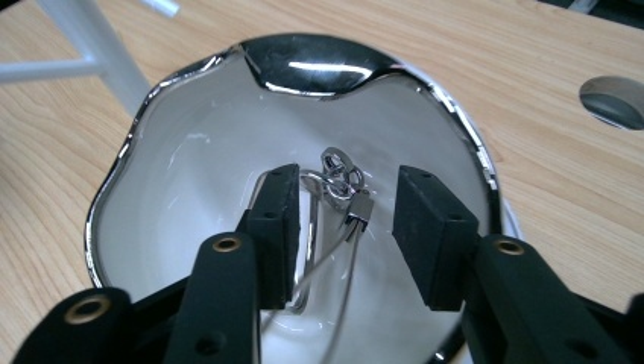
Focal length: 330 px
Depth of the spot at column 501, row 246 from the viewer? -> 2.8 inches from the camera.
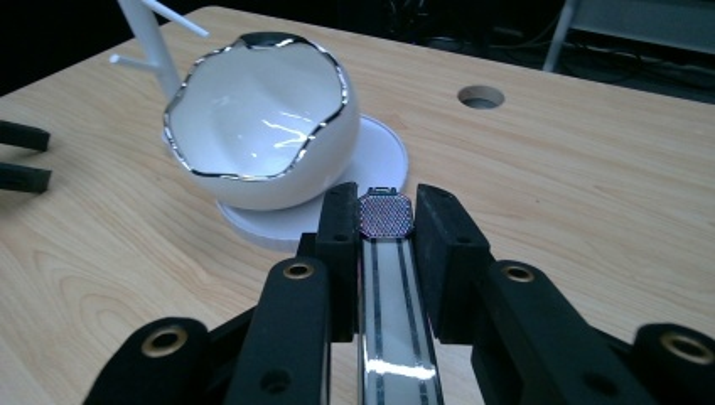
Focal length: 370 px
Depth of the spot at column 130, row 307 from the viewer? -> 9.9 inches from the camera.
